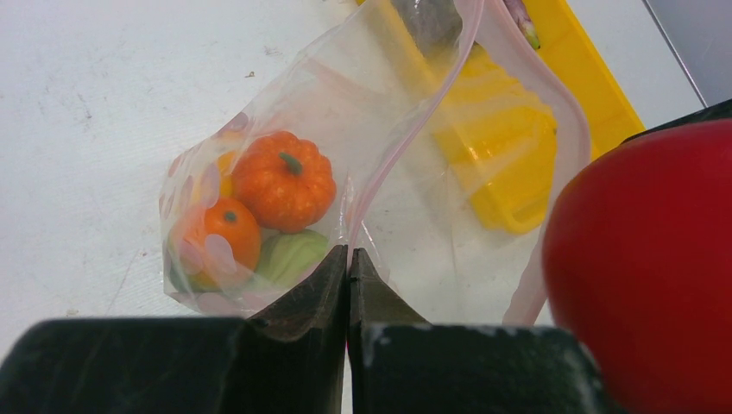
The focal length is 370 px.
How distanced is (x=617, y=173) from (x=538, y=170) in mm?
375

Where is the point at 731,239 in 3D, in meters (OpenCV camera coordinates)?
(0.070, 0.005, 0.071)

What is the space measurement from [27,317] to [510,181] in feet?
1.56

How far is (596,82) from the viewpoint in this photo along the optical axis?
47.0cm

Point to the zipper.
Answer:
[399, 151]

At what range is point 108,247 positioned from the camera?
1.093 ft

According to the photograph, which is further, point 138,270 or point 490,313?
point 490,313

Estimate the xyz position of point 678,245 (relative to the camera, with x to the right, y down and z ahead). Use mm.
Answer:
(65, 7, 76)

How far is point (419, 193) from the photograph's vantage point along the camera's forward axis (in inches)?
16.70

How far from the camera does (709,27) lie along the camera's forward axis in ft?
1.98

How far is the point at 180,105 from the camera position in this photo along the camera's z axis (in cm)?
37.9

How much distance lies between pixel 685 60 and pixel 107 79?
0.88 m

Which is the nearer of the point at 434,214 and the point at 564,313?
the point at 564,313

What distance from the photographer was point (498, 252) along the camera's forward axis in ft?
1.42

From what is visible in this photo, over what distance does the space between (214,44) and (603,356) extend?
1.447 ft

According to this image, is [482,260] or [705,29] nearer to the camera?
[482,260]

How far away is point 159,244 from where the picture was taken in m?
0.34

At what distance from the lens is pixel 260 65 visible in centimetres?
41.1
